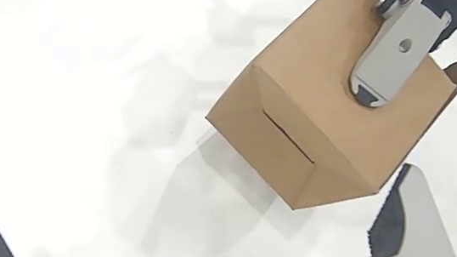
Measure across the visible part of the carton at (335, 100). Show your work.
Physical size ~ 8.5 cm
Edges: (267, 45), (405, 157)
Size in the image = sqrt((405 - 267)**2 + (157 - 45)**2) = 178 px
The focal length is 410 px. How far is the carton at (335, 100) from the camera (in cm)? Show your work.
Distance from the camera = focal length * physical size / size in the image = 410 * 8.5 / 178 = 19.6 cm
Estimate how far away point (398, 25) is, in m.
0.177
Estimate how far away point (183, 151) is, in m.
0.279
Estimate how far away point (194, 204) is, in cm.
26.4
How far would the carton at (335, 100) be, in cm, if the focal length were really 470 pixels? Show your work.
Distance from the camera = focal length * physical size / size in the image = 470 * 8.5 / 178 = 22.4 cm
